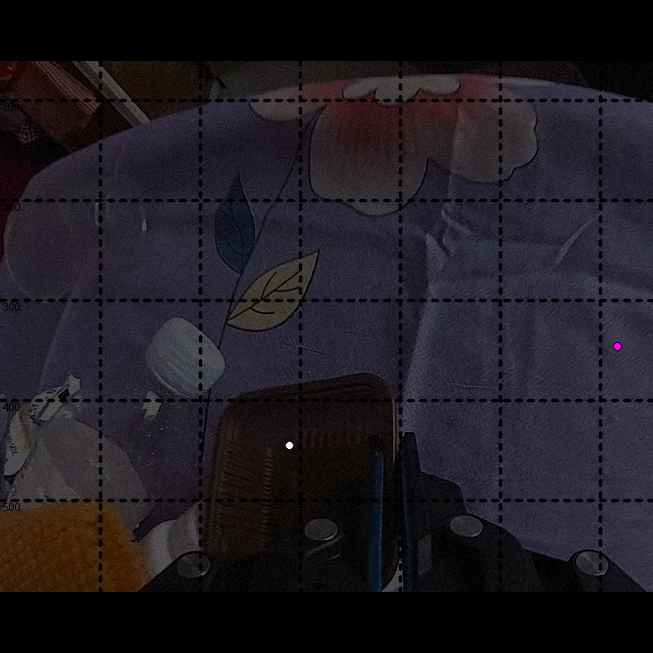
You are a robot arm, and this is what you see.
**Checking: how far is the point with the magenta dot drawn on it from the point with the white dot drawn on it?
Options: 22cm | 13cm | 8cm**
13cm

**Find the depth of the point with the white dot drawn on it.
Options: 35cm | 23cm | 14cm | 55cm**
14cm

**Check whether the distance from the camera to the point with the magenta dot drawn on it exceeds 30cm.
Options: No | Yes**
No

